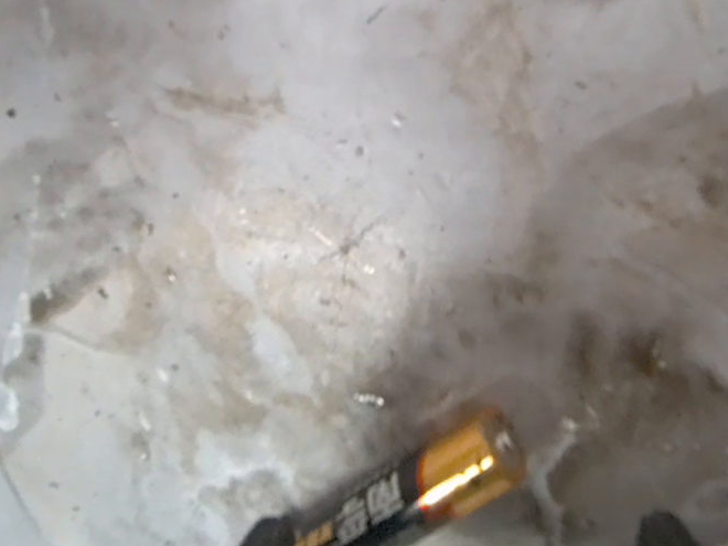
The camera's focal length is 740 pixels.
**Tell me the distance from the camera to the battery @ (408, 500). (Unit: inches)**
4.3 inches

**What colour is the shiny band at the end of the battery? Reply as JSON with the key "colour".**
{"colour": "gold"}

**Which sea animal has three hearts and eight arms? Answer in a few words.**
An octopus

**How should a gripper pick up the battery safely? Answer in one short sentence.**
Grip it gently around its sides, without crushing it or bridging its two ends with metal.

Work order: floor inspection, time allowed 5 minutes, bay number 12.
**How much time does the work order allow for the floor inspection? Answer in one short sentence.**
The work order allows 5 minutes.

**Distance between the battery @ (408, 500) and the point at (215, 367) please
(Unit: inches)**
1.4 inches

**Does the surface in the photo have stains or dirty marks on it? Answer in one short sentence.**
Yes, the surface is marked with stains and specks.

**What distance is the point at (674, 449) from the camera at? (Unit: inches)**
4.0 inches

